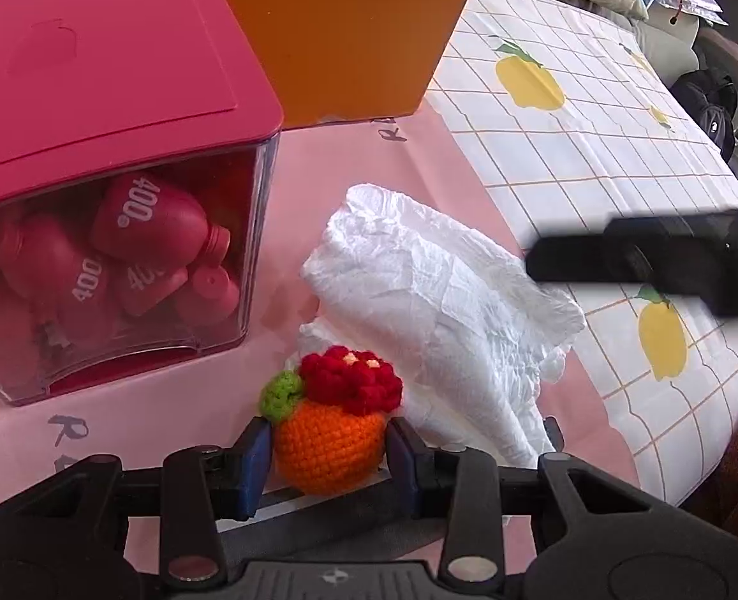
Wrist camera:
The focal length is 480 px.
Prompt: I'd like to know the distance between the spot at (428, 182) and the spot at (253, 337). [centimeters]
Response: 14 cm

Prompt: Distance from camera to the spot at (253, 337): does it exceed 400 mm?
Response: no

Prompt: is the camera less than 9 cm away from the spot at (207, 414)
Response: no

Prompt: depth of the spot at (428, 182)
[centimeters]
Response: 28 cm

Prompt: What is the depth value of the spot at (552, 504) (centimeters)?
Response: 8 cm

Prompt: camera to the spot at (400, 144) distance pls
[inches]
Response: 11 in

